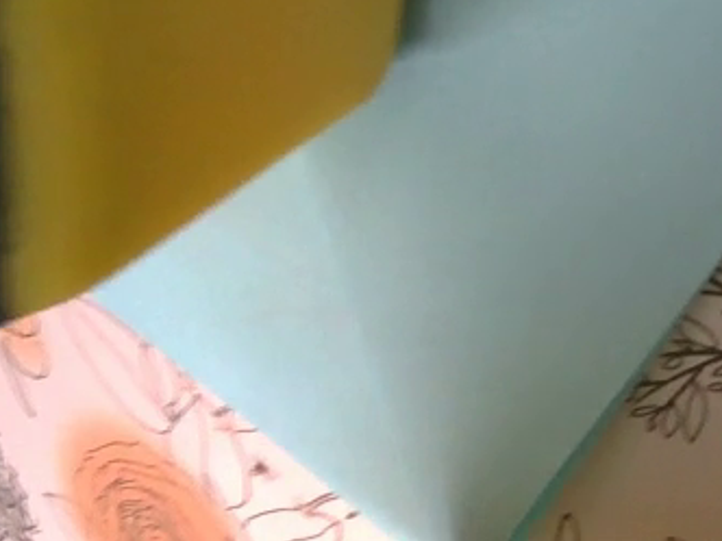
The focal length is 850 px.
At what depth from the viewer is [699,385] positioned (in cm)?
7.5

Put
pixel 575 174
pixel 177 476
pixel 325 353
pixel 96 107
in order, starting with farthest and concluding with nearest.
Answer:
pixel 177 476, pixel 325 353, pixel 575 174, pixel 96 107

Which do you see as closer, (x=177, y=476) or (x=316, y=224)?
(x=316, y=224)

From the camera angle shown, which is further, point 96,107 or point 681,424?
point 681,424

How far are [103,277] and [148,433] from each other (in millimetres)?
78

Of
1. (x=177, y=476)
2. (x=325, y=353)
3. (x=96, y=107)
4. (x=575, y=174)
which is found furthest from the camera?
(x=177, y=476)

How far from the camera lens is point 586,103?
72 millimetres

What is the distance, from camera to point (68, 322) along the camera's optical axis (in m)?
0.129

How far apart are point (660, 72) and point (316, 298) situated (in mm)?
47

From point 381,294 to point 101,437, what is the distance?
2.56 inches

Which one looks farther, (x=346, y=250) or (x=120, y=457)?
(x=120, y=457)

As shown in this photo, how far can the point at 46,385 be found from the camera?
139 millimetres

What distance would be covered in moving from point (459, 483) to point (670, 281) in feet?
0.120

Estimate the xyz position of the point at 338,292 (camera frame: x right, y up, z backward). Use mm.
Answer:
(-2, -2, -96)

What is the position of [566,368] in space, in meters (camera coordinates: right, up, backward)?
(0.020, -0.010, -0.082)

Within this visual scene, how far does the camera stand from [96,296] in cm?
12.2

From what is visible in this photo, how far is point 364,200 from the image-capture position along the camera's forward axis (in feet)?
0.293

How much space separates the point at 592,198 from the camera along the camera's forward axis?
0.074m

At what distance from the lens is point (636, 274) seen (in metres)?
0.075

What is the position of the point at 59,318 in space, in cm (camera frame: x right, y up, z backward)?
(-4.4, -0.7, -13.0)

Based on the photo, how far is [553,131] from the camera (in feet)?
0.244
